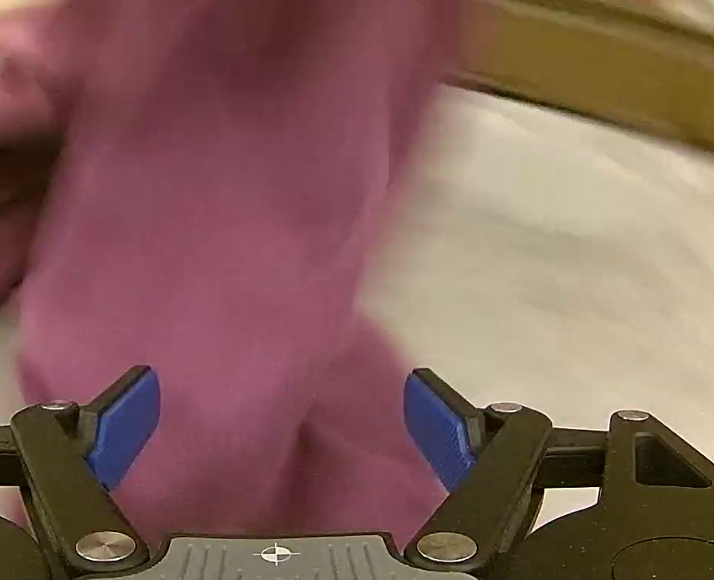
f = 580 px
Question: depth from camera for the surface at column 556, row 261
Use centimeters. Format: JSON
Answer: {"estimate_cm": 45.7}

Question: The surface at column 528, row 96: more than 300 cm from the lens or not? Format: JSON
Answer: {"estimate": false}

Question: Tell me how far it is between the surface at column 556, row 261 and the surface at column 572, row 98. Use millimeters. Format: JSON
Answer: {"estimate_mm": 1047}

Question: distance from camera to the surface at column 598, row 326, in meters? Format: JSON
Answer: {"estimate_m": 0.398}

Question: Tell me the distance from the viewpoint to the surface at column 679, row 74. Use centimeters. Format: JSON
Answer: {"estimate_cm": 114.9}

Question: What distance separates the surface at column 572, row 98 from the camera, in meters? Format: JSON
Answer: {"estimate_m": 1.323}

